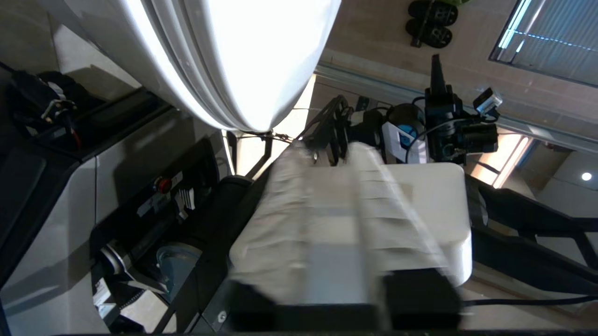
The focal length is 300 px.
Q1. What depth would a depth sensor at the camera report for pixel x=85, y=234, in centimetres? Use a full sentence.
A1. Relative to the camera, pixel x=85, y=234 sits at a depth of 38.5 centimeters.

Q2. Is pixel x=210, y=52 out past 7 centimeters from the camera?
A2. Yes

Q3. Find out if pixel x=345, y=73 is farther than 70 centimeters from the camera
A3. Yes

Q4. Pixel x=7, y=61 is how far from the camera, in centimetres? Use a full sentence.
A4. Judging by eye, pixel x=7, y=61 is 42.0 centimeters from the camera.

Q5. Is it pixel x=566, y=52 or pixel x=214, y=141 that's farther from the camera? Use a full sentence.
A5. Seen from the camera, of pixel x=566, y=52 and pixel x=214, y=141 the further one is pixel x=566, y=52.

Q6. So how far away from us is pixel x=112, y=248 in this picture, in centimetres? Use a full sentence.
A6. The z-distance from the camera to pixel x=112, y=248 is 50.8 centimeters.

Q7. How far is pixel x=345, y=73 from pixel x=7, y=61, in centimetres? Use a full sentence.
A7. The distance from pixel x=345, y=73 to pixel x=7, y=61 is 100.6 centimeters.

